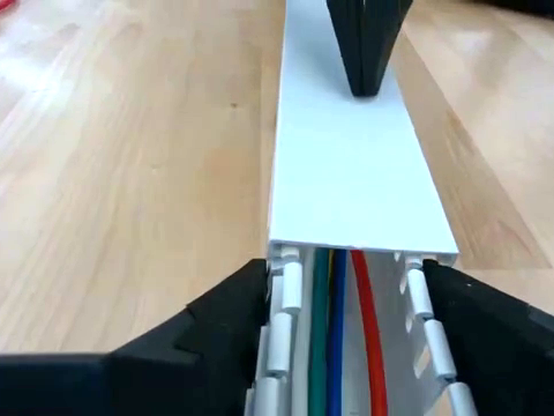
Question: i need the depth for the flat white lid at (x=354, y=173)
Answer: 4.6 in, roughly.

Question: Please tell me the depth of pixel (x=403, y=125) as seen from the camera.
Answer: Close to 5.5 in.

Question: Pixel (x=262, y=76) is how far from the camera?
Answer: Maybe 10.0 in.

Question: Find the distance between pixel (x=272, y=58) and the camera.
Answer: It's about 10.8 in away.

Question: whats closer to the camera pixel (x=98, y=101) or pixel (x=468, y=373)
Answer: That would be pixel (x=468, y=373).

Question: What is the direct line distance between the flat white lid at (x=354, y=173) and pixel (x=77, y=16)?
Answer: I get 11.2 in.

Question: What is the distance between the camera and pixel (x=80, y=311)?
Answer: I'd estimate 5.2 in.

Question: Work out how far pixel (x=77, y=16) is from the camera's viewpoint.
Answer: About 11.7 in.

